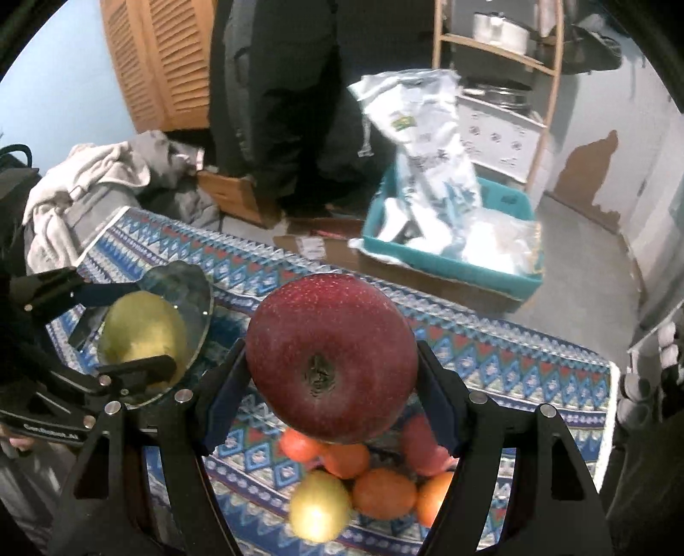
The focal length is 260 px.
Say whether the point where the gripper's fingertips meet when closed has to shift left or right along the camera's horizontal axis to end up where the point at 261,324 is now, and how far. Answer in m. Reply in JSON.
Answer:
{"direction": "left", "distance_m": 0.027}

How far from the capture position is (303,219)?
85.0cm

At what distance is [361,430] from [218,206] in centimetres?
108.7

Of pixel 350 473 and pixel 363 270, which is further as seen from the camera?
pixel 363 270

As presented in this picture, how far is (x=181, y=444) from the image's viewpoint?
5.1cm

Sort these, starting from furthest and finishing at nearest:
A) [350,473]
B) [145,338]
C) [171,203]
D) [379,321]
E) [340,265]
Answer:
1. [171,203]
2. [340,265]
3. [350,473]
4. [145,338]
5. [379,321]

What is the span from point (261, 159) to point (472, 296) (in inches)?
20.02

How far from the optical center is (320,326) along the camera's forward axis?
0.084m

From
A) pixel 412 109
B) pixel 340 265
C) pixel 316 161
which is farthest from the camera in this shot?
pixel 340 265

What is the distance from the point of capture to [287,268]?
1.220 feet

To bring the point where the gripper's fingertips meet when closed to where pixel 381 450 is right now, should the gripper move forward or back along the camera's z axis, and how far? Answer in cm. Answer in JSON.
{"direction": "forward", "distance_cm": 11.7}

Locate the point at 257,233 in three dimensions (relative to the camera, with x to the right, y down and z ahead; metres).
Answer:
(-0.280, -0.167, 0.980)

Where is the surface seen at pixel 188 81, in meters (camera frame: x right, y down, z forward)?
(-0.439, -0.602, 0.557)

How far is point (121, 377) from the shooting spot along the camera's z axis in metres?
0.102

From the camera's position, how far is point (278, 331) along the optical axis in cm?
8.8

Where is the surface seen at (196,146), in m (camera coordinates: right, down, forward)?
(-0.560, -0.542, 0.902)

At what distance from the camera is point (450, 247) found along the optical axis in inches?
17.74

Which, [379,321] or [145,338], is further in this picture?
[145,338]

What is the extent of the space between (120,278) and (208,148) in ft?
2.450

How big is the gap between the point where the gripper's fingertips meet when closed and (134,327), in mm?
126

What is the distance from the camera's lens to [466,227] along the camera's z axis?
0.431 meters

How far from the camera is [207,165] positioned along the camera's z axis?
0.935 m

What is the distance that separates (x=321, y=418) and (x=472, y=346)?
283mm

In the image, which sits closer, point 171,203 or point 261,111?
point 261,111

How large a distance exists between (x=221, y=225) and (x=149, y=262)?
0.621 m

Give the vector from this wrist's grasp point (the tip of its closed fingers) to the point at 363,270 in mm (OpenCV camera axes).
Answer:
(62, -49, 386)

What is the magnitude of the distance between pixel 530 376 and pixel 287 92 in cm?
60.0
